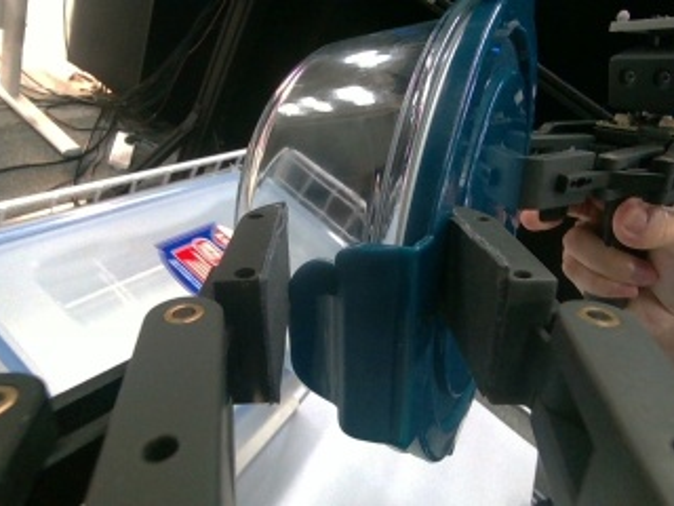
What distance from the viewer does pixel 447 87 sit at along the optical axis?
0.345ft

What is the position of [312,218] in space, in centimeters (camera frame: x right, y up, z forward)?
(-0.7, 1.0, 13.3)

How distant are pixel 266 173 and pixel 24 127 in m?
1.86

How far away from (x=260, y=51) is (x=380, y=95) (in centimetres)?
153.8

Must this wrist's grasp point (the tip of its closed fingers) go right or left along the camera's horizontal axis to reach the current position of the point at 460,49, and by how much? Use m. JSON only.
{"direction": "right", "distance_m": 0.020}

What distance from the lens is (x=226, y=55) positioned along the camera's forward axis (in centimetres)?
151.9

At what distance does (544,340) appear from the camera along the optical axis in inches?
3.06

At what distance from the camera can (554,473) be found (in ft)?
0.24

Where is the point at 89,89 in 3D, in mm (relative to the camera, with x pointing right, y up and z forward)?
(-1084, 716, 1987)

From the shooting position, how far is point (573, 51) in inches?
40.78

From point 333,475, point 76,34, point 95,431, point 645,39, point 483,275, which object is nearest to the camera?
point 95,431

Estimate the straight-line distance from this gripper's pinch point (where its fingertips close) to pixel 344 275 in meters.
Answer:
0.01

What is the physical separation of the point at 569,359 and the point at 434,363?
5.6cm

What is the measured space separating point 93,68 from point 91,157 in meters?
0.48

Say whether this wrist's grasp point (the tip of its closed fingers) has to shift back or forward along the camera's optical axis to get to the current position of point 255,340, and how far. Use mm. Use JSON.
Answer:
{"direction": "back", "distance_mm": 29}

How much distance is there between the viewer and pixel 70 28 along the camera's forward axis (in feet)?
6.05

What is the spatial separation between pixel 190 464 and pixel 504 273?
6.0 centimetres

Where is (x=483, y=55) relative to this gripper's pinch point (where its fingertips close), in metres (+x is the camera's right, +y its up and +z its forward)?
(0.027, 0.051, 0.001)

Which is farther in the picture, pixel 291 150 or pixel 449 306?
pixel 291 150

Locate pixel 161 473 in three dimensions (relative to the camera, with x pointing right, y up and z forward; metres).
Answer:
(-0.019, -0.023, 0.048)

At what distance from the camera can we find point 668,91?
0.751 ft

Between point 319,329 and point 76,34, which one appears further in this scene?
point 76,34

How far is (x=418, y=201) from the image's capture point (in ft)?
0.34

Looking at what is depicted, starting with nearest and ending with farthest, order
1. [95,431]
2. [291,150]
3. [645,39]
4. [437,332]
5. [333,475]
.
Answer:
[95,431] < [437,332] < [291,150] < [645,39] < [333,475]

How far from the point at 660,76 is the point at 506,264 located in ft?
0.72

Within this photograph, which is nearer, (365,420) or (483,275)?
(483,275)

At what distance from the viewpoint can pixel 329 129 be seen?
0.14 m
